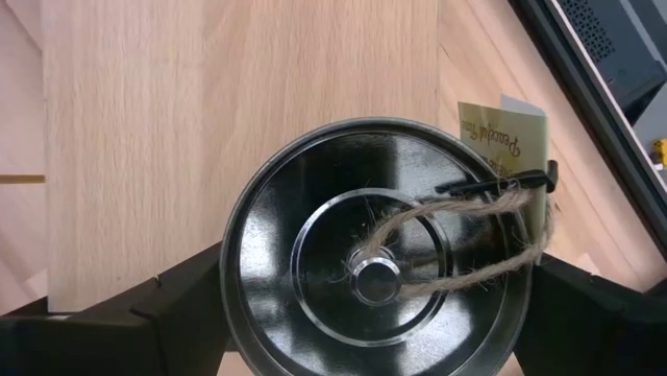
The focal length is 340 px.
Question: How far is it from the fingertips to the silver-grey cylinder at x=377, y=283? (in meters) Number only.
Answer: 0.028

